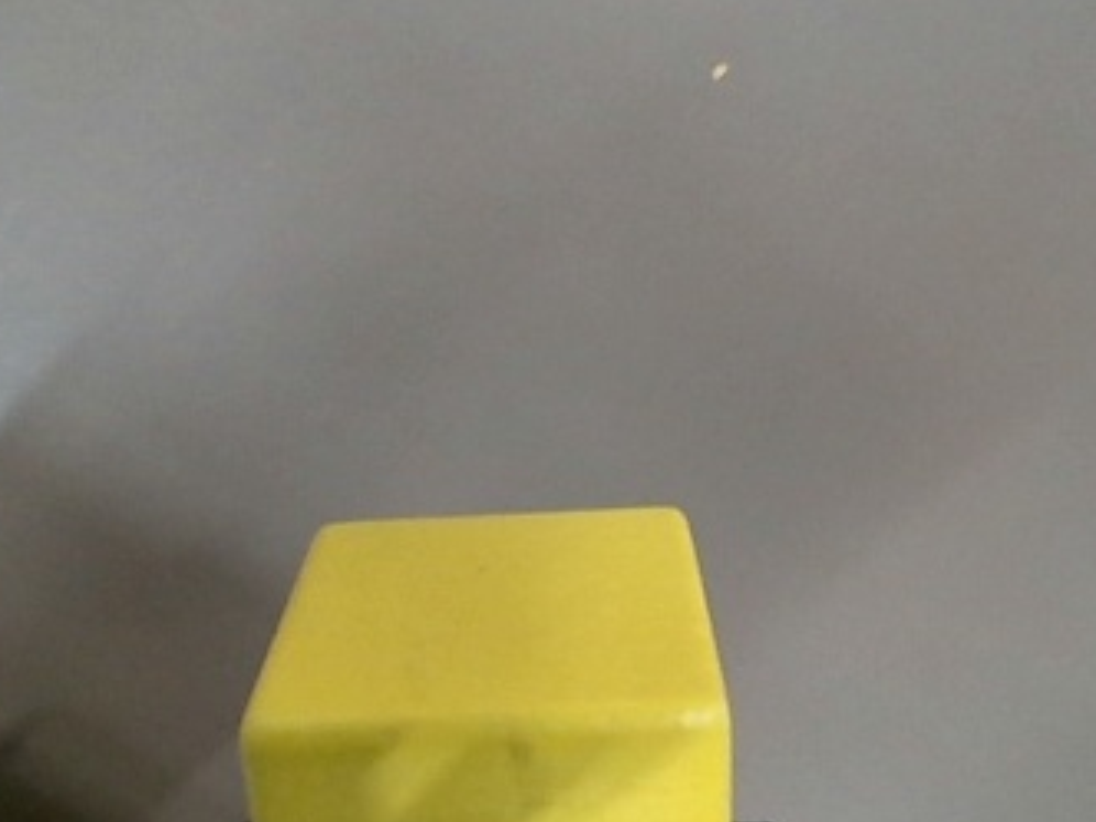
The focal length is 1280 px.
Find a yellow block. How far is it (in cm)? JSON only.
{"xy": [486, 737], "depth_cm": 12.6}
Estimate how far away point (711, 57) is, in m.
0.473
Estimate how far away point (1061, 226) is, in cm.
51.1
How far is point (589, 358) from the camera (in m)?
0.521
